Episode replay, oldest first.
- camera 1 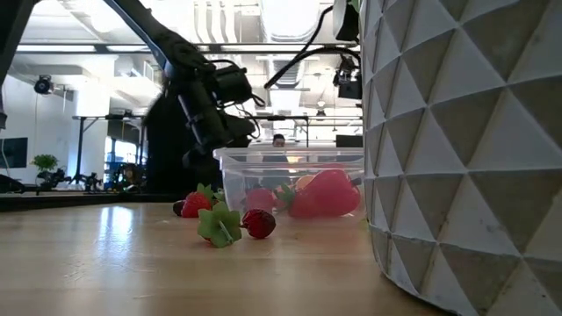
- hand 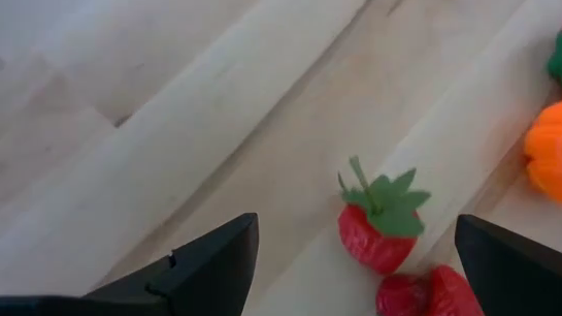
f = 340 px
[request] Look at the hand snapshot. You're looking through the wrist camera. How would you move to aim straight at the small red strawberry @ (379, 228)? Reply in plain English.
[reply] 0.9 centimeters right and 0.8 centimeters down.
